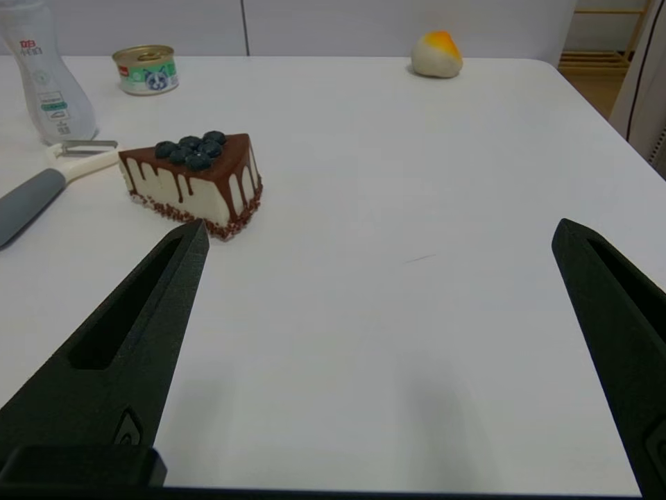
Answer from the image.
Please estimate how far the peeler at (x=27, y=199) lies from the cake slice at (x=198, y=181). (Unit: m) They're about 0.148 meters apart.
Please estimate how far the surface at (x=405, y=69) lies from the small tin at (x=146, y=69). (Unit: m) They're about 0.330 meters apart.
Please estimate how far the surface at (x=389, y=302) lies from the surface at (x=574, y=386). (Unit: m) They're about 0.111 meters apart.
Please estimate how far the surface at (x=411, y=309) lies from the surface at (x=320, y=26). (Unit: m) They're about 0.497 meters apart.
